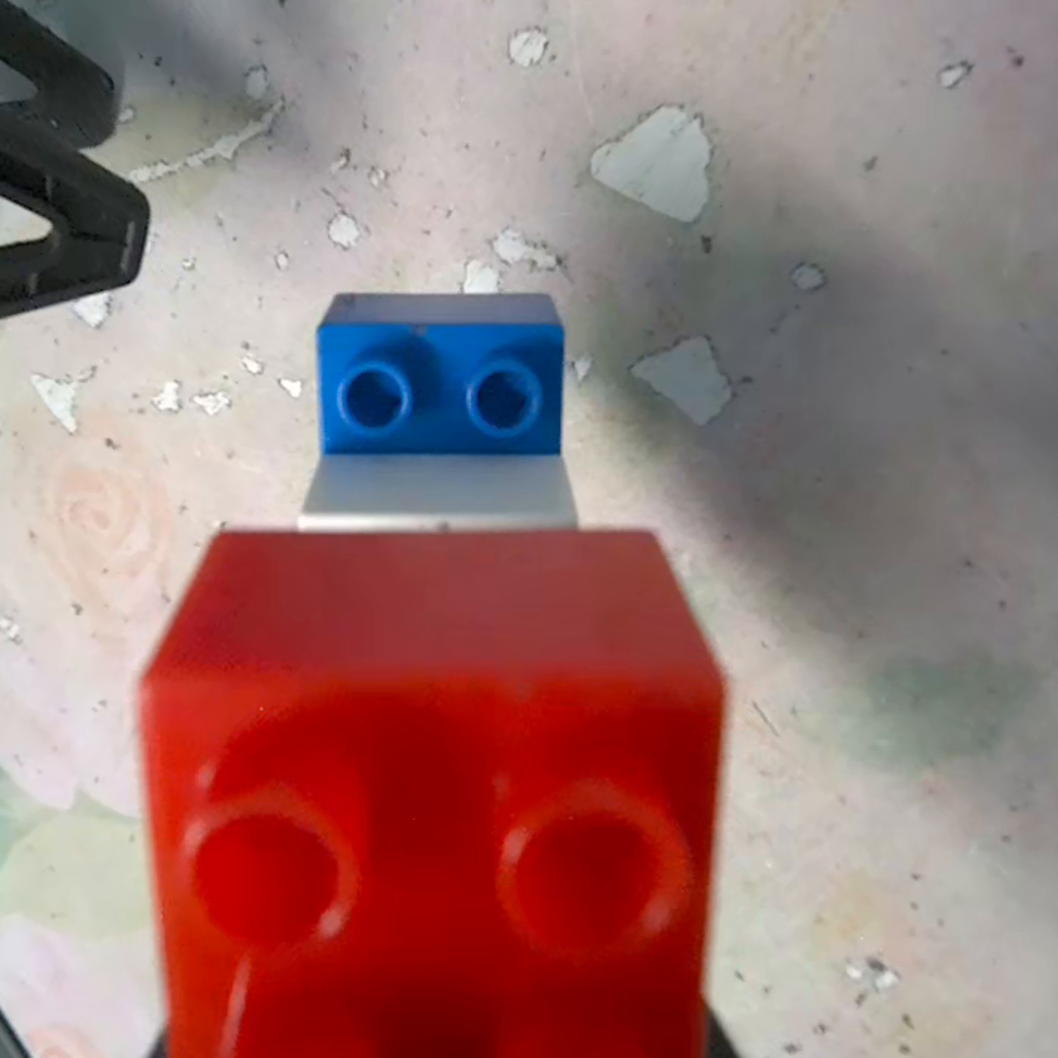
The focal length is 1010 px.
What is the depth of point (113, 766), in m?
0.233
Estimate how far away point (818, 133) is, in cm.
16.8
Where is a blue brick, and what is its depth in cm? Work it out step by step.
Pixel: (444, 370)
Endpoints: (319, 374), (564, 374)
Span in the image = 564 - 319 = 245 px
Real span ≈ 2.7 cm
Depth = focal length · real span / span in the image = 1010 · 2.7 / 245 = 11.1 cm
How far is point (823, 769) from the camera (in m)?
0.174
